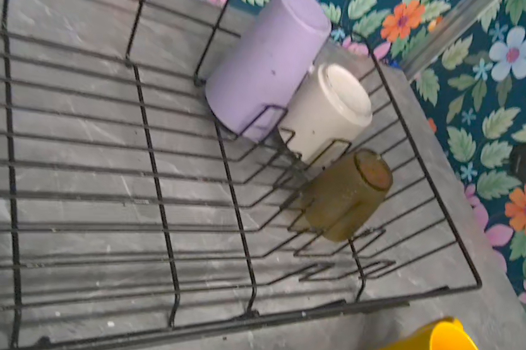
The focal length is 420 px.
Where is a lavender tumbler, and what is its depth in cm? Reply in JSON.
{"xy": [252, 84], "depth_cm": 41.5}
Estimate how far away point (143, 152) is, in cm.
40.5
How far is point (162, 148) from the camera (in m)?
0.423
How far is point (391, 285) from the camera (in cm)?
53.4
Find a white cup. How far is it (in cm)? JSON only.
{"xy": [328, 116], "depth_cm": 45.4}
